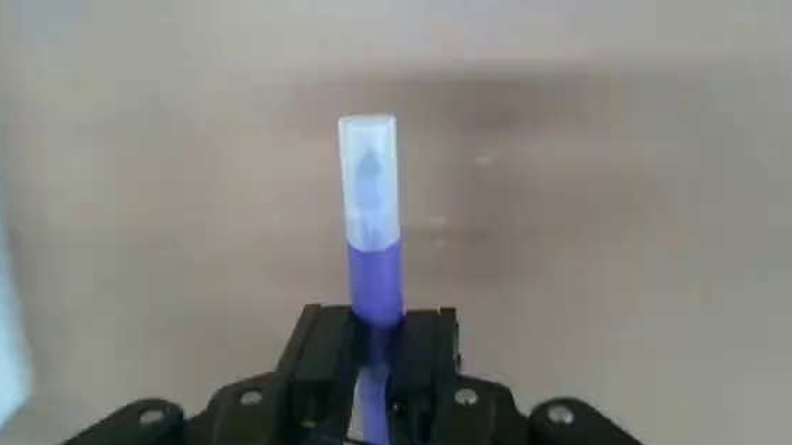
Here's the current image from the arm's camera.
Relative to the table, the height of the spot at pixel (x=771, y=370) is 0.000 m.
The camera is 0.266 m above the table.
